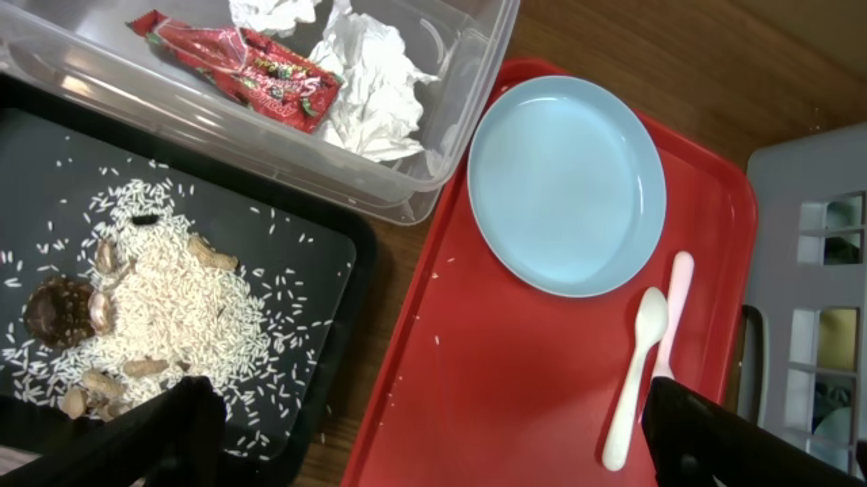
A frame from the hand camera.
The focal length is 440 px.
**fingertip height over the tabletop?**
9 inches

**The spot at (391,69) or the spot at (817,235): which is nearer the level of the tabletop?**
The spot at (391,69)

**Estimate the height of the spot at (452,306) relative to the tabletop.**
0 inches

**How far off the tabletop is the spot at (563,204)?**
0 inches

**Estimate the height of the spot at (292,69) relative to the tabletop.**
1 inch

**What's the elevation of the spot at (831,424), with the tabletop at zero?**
3 inches

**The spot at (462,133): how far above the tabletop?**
4 inches

